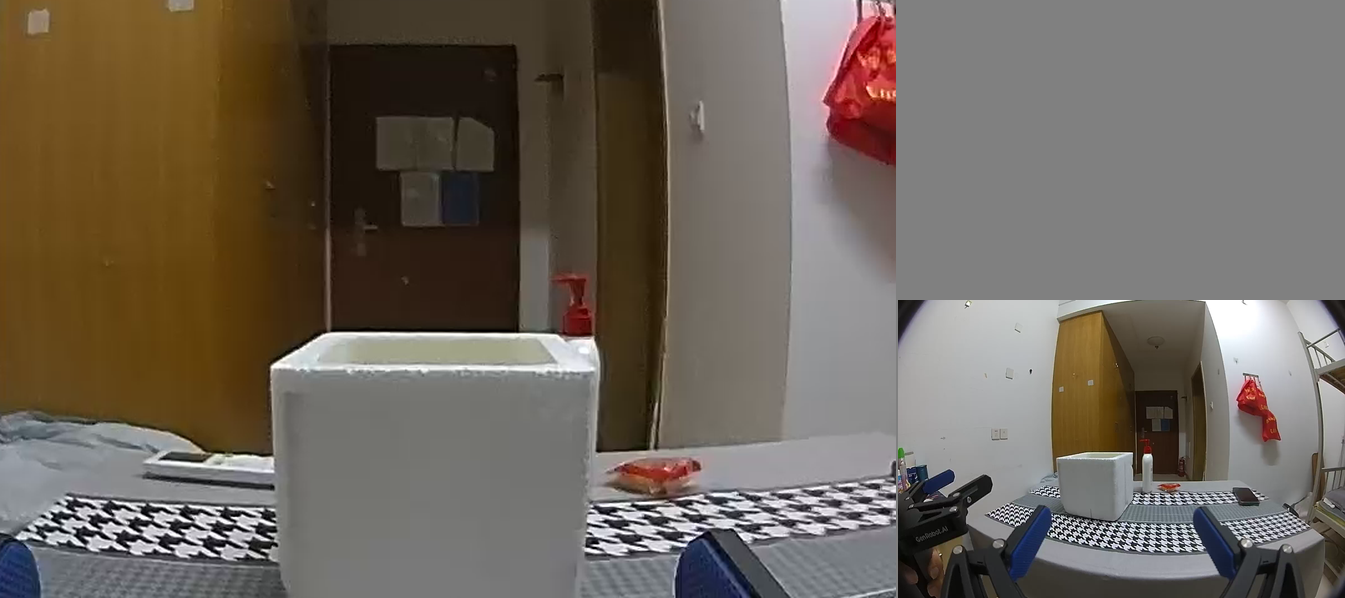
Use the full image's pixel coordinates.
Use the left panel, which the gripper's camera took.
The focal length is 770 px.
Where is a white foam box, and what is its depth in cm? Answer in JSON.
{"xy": [433, 485], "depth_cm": 40.3}
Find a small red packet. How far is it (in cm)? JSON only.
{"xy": [653, 470], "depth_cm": 66.0}
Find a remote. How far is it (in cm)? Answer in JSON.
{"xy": [208, 467], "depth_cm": 72.5}
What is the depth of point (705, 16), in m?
1.891
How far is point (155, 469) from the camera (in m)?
0.734
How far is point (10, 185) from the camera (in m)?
1.690
